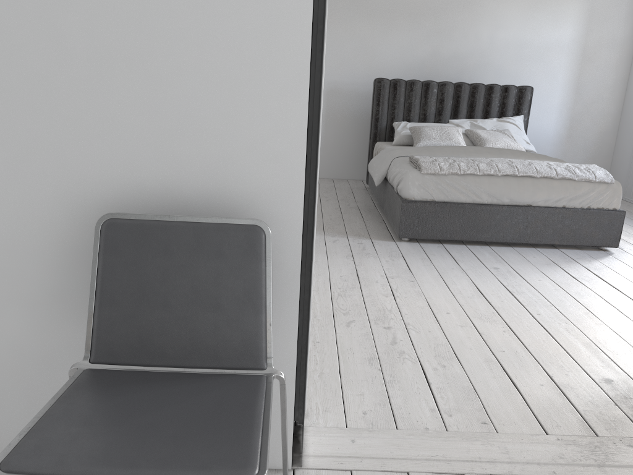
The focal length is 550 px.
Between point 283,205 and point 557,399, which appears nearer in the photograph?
point 283,205

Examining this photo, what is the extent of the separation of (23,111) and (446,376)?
176 centimetres

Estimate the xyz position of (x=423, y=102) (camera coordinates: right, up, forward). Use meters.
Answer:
(1.12, 1.39, 5.74)

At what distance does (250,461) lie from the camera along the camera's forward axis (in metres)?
0.99

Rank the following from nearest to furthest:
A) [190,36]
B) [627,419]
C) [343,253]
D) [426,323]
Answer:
[190,36], [627,419], [426,323], [343,253]

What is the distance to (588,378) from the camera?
226 centimetres

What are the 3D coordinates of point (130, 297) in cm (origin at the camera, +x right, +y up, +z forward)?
(-44, -15, 131)

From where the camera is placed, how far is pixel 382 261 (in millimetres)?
3587

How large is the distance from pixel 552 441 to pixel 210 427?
1.29m

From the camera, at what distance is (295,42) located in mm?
1312

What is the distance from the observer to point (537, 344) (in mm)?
2541

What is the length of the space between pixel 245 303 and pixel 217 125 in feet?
1.46

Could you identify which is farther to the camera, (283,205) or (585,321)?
(585,321)

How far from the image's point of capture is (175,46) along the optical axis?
1309 mm

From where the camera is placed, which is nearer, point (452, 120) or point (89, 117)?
point (89, 117)

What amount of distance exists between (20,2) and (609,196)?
3.90m

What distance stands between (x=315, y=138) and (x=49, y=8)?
737 mm

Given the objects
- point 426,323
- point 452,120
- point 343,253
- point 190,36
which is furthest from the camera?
point 452,120

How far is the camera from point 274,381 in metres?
1.56

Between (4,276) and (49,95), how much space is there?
0.50m

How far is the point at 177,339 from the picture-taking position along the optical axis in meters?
1.32

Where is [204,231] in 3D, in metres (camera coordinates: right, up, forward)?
(-0.27, 0.01, 1.31)

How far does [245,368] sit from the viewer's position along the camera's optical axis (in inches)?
52.1
